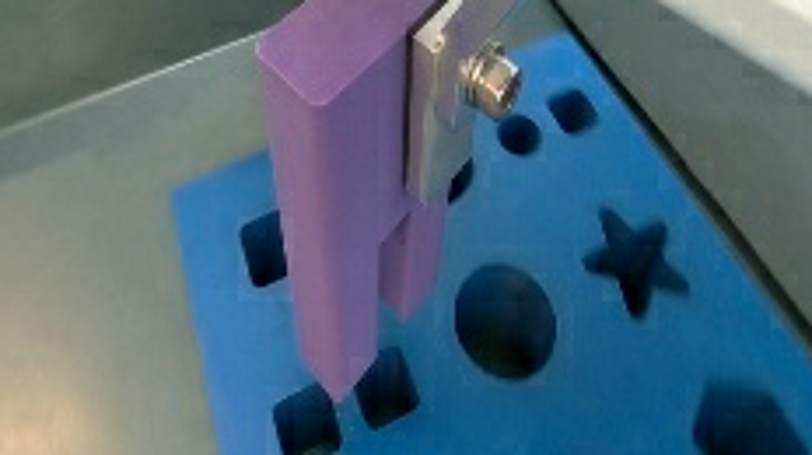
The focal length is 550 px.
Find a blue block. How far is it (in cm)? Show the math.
Pixel: (596, 449)
Edge pixels: (219, 447), (789, 336)
Apparent span = √((789 - 219)² + (447 - 336)²) = 581 px
Physical span ≈ 23.4 cm
Distance from the camera = focal length · physical span / apparent span = 550 · 23.4 / 581 = 22.2 cm
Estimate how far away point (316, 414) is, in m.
0.232
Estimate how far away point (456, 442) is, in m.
0.207
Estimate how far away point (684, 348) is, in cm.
22.3
